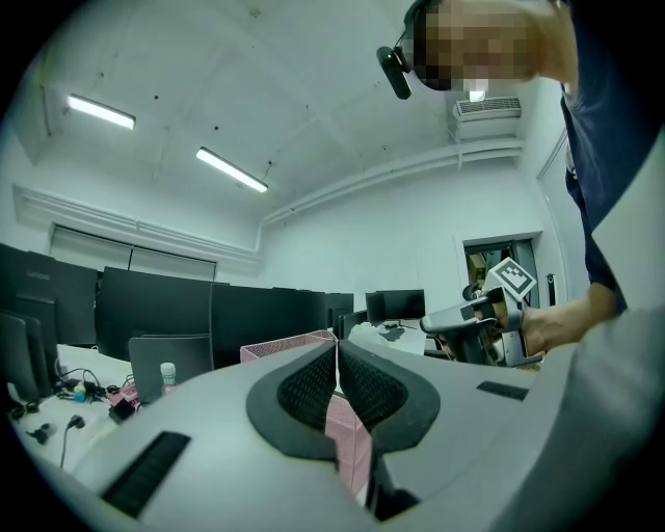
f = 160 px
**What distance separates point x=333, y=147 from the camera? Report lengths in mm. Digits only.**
2088

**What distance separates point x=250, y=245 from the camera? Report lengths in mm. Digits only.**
3277

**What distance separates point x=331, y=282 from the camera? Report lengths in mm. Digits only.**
2509

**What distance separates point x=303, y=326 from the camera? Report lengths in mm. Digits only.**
619

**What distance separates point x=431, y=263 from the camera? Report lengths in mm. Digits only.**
1763

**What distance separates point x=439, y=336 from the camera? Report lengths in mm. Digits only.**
191

